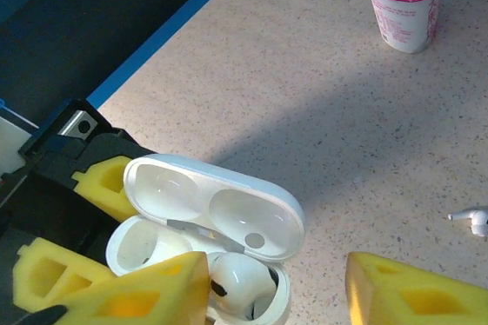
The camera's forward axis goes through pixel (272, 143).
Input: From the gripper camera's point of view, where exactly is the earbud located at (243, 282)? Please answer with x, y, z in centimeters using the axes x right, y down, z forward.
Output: [-0.8, 3.7, 8.9]
